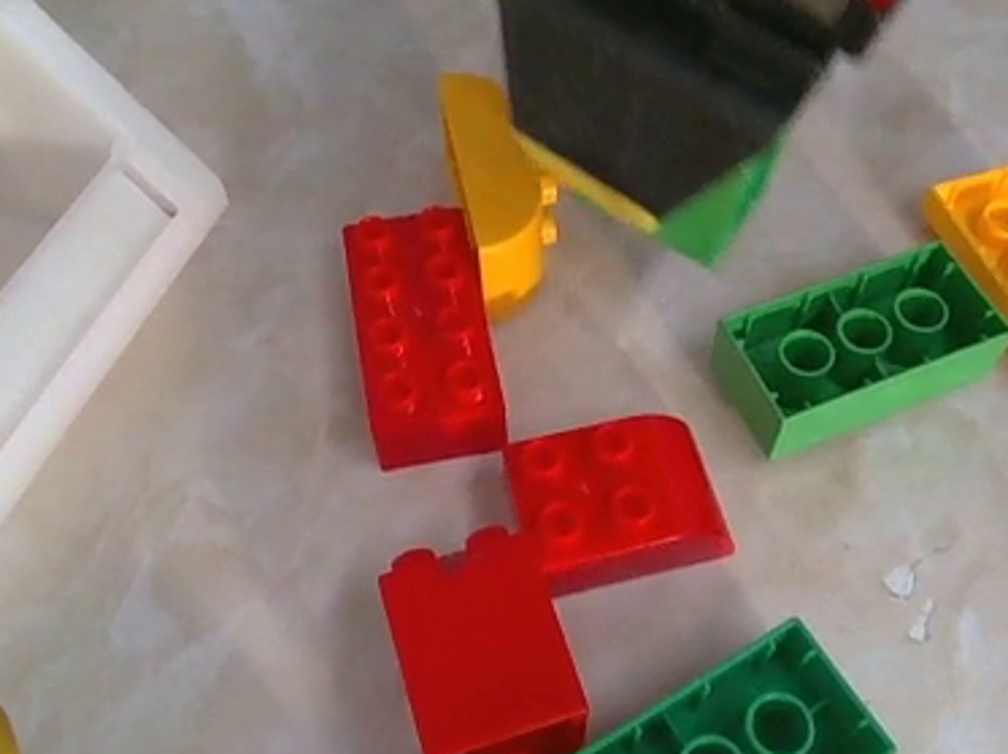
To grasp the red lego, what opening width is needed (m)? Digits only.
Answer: 0.032
